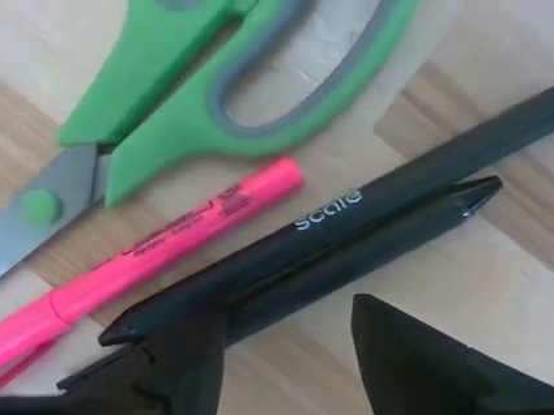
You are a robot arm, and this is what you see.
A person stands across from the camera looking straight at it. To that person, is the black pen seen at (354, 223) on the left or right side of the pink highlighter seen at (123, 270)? Left.
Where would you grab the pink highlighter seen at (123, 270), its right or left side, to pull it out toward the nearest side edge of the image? Left.
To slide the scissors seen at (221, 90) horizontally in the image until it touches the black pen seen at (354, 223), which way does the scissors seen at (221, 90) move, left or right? Right.
